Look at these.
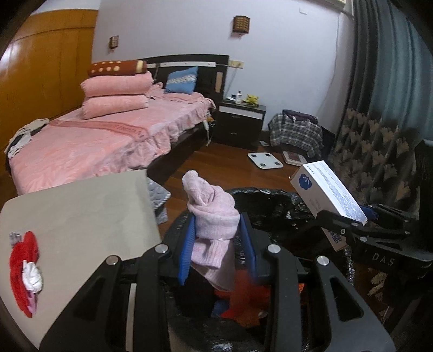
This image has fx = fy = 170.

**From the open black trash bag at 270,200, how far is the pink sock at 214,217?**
~0.27 m

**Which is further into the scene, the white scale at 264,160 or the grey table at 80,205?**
The white scale

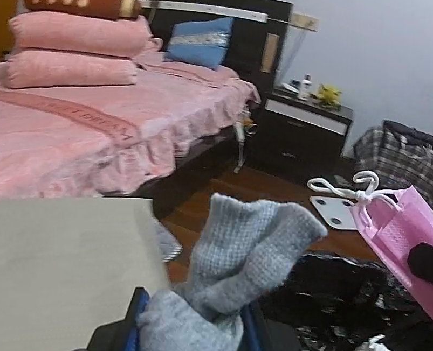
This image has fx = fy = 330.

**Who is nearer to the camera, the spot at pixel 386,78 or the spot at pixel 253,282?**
The spot at pixel 253,282

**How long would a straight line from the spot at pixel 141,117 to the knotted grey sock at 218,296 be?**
~1.06 m

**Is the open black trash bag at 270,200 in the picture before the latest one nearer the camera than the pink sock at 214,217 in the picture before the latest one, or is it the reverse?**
The pink sock

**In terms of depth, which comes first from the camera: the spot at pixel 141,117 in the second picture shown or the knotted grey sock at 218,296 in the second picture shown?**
The knotted grey sock at 218,296 in the second picture shown

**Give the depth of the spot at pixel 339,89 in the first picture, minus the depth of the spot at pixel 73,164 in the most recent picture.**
0.62 m

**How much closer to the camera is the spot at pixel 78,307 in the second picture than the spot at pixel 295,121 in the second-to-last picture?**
1.25 m

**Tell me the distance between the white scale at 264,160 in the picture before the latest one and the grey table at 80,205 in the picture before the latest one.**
~1.55 m

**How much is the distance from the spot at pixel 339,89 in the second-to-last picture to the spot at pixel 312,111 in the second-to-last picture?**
~0.50 m

